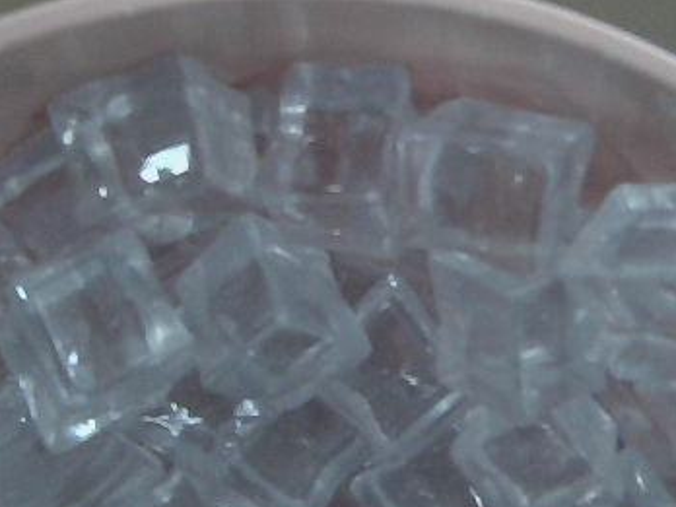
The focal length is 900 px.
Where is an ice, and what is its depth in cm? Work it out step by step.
Location: (276, 307)
Edges: (195, 341), (333, 274)
Size in pixels = sqrt((333 - 195)**2 + (341 - 274)**2) = 153 px
Physical size ~ 2.4 cm
Distance = focal length * physical size / size in pixels = 900 * 2.4 / 153 = 14.1 cm
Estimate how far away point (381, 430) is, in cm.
15.3
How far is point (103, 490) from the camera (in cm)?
14.4
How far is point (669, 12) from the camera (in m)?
0.21
